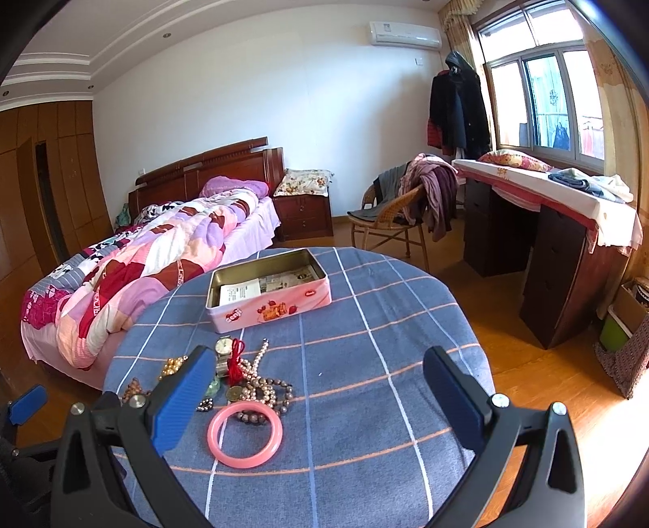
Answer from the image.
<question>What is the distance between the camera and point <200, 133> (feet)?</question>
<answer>7.3</answer>
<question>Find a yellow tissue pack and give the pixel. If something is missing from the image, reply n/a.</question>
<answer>n/a</answer>
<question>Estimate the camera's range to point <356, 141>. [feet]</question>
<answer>7.5</answer>
